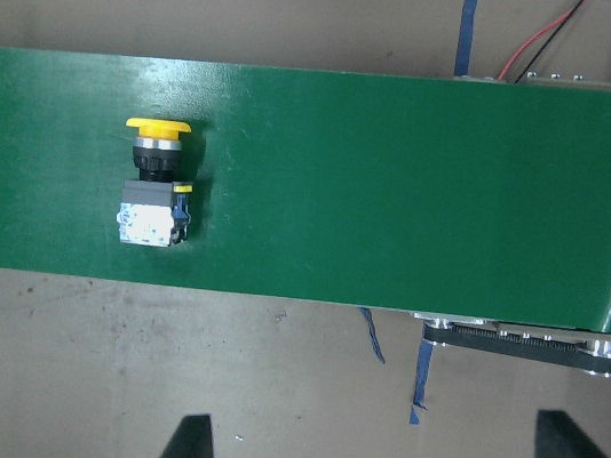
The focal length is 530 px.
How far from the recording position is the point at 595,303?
12.94 inches

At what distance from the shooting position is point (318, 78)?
0.34 meters

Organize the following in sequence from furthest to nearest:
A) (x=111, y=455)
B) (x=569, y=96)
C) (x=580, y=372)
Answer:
(x=111, y=455)
(x=580, y=372)
(x=569, y=96)

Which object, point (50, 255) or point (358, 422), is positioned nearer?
point (50, 255)

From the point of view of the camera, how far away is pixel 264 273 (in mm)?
354

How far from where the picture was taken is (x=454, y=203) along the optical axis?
33.7 centimetres

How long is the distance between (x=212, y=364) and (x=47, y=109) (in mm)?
227

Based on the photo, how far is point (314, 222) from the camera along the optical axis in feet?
1.15

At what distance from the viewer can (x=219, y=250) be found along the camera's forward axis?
0.36 m

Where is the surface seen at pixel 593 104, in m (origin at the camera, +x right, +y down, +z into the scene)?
(0.178, -0.077, 0.321)

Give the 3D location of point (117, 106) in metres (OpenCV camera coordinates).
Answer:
(-0.126, -0.082, 0.364)

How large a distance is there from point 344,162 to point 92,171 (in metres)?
0.17

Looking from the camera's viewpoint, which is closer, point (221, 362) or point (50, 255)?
point (50, 255)

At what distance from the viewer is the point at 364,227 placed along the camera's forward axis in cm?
34.5

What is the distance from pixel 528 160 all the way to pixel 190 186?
0.714ft

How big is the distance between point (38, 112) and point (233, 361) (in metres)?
0.23

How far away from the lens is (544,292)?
0.33m

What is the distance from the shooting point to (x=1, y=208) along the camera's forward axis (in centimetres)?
37.7

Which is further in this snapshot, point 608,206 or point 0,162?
point 0,162

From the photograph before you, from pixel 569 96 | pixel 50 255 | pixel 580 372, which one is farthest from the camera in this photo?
pixel 580 372

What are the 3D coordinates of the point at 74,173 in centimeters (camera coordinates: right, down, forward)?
(-15.6, -3.8, 37.0)

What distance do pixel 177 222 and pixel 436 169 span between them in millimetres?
169
